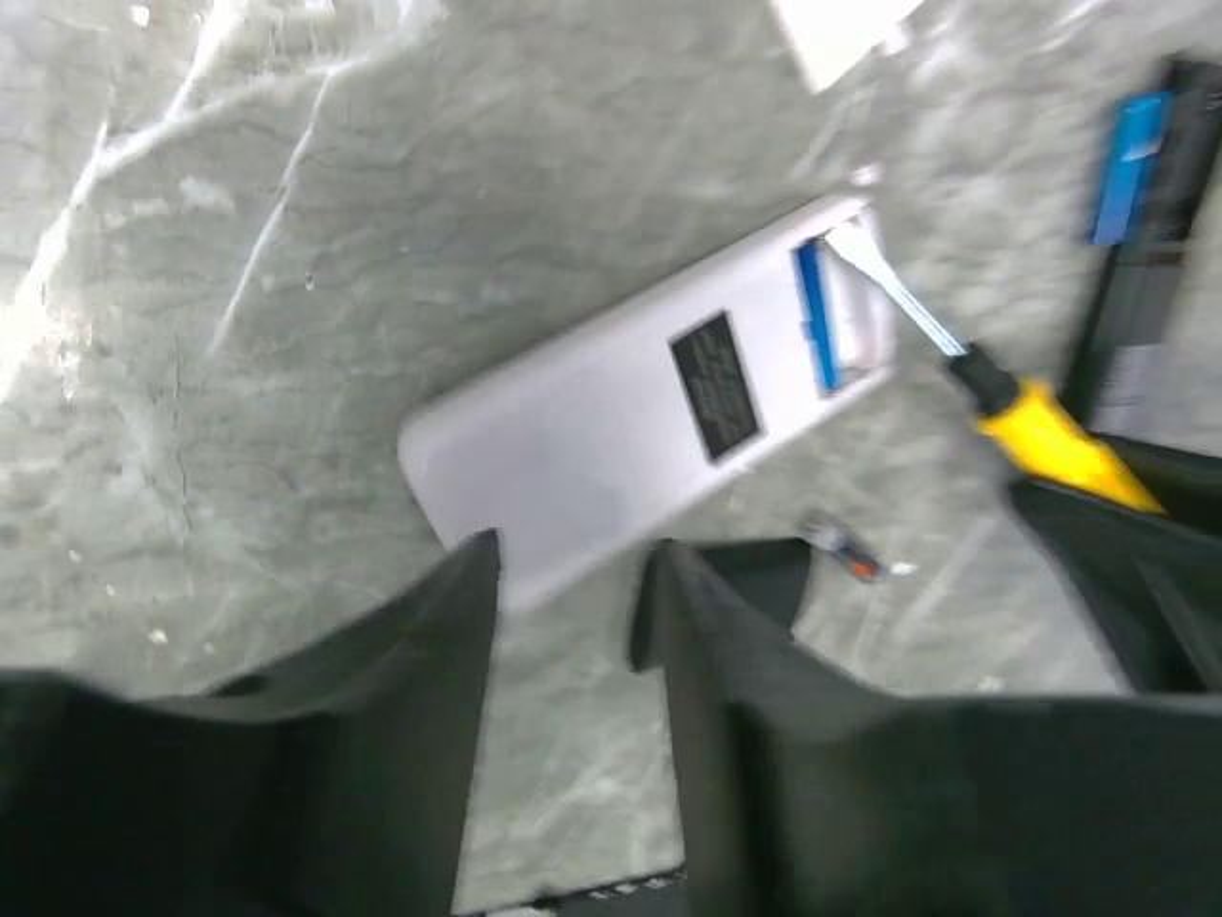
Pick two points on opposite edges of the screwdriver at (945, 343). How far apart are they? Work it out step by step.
Actual size ≈ 10.4 cm
Edge pixels: (829, 232), (1111, 501)
Size in pixels = √((1111 - 829)² + (501 - 232)²) = 390 px
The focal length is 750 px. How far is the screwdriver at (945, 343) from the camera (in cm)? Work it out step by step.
Distance from the camera = focal length · actual size / size in pixels = 750 · 10.4 / 390 = 20.0 cm
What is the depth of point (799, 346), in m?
0.192
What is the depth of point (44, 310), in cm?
13.6
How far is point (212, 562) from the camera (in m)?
0.168
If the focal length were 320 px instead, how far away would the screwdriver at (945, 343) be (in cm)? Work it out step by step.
Distance from the camera = focal length · actual size / size in pixels = 320 · 10.4 / 390 = 8.5 cm
